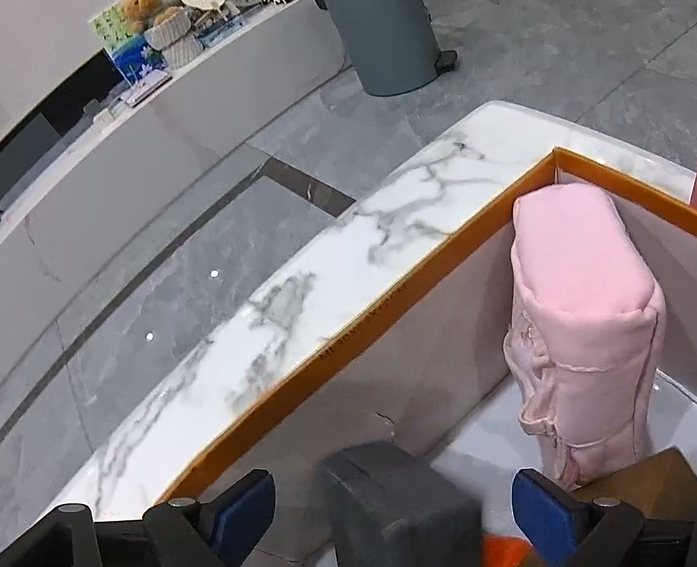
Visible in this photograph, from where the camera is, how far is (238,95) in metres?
1.444

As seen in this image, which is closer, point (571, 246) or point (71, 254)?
point (571, 246)

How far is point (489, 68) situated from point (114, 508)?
135.7 cm

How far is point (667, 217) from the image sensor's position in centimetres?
15.9

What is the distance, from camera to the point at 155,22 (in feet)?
4.263

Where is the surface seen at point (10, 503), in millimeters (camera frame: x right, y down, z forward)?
(-880, 510, 980)

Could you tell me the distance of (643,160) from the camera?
0.324 m

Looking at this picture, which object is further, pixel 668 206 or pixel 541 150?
pixel 541 150

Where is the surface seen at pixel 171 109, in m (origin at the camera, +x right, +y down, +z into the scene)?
(-0.514, -0.515, 1.343)

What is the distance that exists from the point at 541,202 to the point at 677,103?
3.631 ft

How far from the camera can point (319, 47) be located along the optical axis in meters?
1.509

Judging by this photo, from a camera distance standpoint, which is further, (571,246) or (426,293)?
(426,293)

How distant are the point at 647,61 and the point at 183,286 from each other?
1.326 metres

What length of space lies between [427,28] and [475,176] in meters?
1.100

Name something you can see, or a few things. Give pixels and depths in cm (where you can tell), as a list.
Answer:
- dark grey textured case [406, 528]
- orange-rimmed cardboard box [439, 337]: 20.3 cm

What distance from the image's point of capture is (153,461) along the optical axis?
1.069 feet

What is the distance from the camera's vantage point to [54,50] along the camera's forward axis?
1248mm

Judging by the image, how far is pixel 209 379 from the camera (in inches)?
13.87
